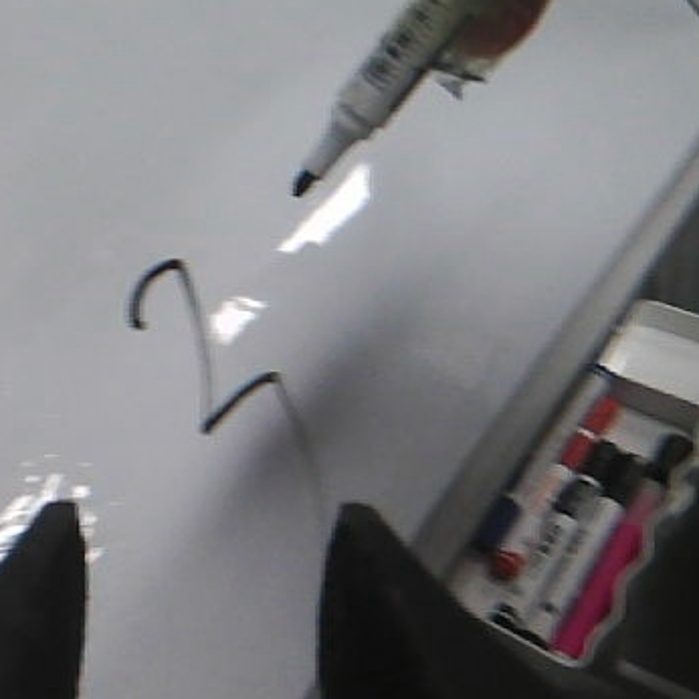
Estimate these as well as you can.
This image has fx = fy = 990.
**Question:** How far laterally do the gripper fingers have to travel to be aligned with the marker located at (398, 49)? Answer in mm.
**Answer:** 46 millimeters to the right

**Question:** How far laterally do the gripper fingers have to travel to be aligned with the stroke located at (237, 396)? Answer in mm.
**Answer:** 14 millimeters to the right

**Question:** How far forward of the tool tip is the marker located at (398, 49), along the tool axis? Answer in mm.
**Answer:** around 133 millimeters

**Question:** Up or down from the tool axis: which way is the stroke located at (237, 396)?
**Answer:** down

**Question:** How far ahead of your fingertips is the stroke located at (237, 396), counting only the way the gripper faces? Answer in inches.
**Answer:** around 8.8 inches

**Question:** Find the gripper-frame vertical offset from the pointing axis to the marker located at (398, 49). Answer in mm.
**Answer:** 44 millimeters up

